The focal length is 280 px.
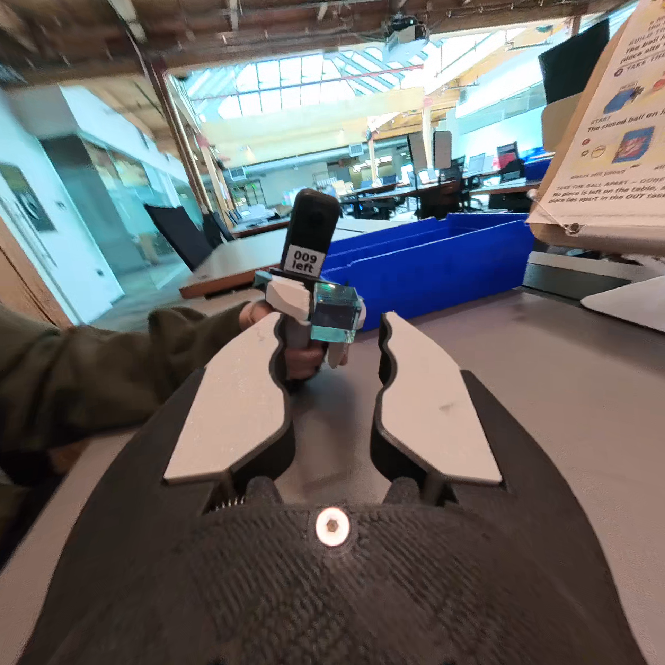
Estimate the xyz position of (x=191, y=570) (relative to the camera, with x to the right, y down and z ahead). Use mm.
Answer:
(-23, 38, 45)

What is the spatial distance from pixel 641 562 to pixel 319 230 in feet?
0.989

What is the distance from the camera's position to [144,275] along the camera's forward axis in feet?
16.129

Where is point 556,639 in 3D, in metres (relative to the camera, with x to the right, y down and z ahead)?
(0.031, 0.043, 0.039)

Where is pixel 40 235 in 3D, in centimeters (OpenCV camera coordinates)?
(-361.7, -120.8, 345.8)

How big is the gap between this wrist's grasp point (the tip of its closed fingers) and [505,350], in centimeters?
23.8

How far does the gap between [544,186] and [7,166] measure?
5293mm

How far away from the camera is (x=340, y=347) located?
216mm

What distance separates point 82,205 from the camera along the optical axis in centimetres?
431.8

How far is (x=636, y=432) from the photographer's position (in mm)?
188

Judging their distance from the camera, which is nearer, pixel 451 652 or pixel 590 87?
pixel 451 652

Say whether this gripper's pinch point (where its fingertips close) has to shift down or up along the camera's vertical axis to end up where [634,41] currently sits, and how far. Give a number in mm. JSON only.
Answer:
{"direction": "up", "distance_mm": 266}

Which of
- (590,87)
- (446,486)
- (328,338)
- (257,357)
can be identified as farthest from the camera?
(590,87)

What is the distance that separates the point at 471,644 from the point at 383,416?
0.043 m

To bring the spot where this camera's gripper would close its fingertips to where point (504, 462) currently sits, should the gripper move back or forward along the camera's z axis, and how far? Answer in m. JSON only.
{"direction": "back", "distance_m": 0.080}

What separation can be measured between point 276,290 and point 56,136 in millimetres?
6005

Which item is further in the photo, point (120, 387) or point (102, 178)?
point (102, 178)

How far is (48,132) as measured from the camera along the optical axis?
3824 mm

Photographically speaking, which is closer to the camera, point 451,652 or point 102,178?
point 451,652

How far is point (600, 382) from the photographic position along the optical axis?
0.232 meters

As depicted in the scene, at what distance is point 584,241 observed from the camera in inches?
10.81

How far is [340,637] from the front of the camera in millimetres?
39

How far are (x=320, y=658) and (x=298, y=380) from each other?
287 millimetres

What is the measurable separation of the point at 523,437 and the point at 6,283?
96.0 centimetres

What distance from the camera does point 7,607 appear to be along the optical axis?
16.7 centimetres

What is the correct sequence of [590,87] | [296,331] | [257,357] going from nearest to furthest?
[257,357] → [296,331] → [590,87]

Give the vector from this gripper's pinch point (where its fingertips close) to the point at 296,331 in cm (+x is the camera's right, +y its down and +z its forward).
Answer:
(-3.3, 0.7, 10.9)
